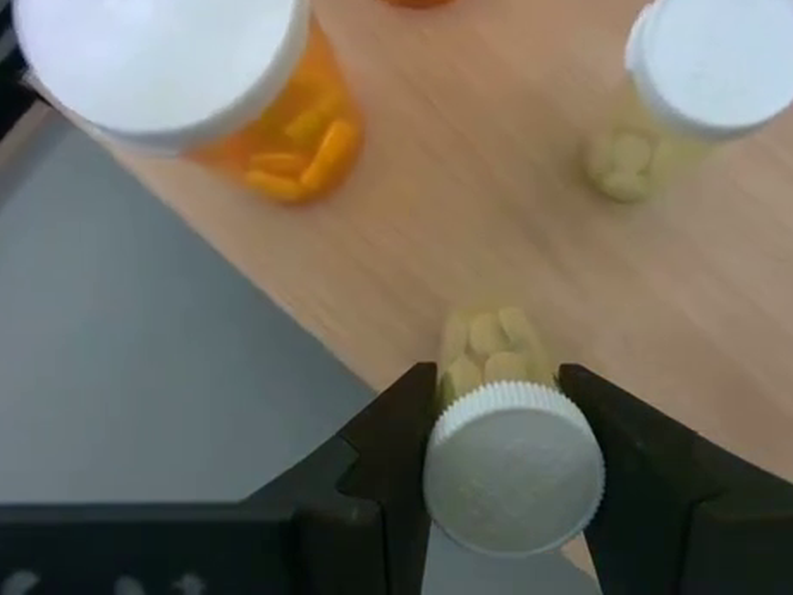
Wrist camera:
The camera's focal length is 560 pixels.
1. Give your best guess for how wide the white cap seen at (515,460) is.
Roughly 1.0 in
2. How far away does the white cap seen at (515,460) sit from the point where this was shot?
Roughly 2.9 in
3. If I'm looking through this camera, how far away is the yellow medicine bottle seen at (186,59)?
Roughly 3.3 in
